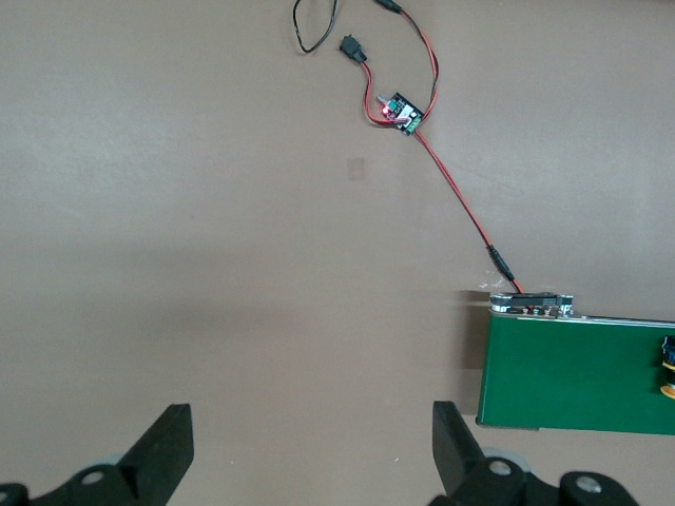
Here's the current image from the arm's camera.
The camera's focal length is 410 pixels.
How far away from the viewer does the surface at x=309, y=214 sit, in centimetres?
56.8

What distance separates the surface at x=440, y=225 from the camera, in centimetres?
57.2

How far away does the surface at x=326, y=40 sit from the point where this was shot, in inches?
21.1

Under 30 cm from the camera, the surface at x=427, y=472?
No.

